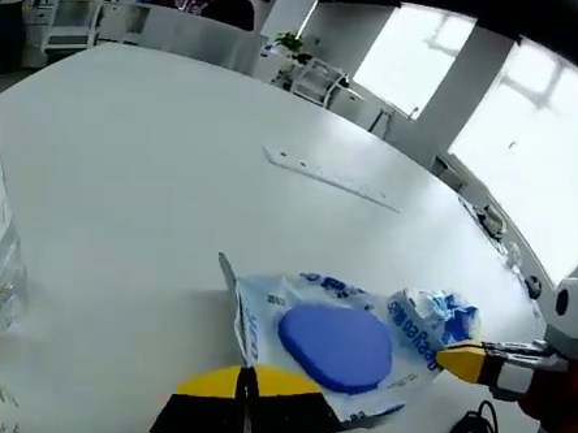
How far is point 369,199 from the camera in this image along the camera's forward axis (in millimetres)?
464

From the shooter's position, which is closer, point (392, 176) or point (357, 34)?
point (392, 176)

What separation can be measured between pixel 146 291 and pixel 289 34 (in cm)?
373.7

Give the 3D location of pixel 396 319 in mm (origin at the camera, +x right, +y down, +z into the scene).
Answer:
(106, 94, 237)

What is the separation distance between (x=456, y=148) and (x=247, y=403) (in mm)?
3085

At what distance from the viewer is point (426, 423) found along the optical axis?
17.6 cm

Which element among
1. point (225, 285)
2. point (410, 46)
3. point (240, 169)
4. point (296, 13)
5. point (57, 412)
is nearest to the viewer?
point (57, 412)

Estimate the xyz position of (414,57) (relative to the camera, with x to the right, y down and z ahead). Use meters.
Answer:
(1.835, -2.247, 3.113)

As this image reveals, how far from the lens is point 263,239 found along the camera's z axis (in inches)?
9.78

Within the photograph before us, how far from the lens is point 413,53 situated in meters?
3.136

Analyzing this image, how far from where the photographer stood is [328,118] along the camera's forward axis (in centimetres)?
83.2

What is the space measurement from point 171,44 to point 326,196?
30.67 inches

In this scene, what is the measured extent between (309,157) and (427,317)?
0.316 metres

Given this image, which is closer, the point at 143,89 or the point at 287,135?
the point at 143,89

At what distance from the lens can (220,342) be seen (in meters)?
0.154

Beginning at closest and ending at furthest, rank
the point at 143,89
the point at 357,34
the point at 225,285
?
the point at 225,285, the point at 143,89, the point at 357,34

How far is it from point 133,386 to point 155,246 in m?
0.103

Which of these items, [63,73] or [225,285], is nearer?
[225,285]

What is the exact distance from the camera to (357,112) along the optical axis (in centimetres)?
329.1

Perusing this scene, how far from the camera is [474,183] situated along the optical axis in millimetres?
2187

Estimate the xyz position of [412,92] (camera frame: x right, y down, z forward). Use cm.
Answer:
(166.9, -165.1, 313.2)

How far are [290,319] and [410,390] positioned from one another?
0.124m

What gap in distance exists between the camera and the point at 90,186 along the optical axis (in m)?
0.187
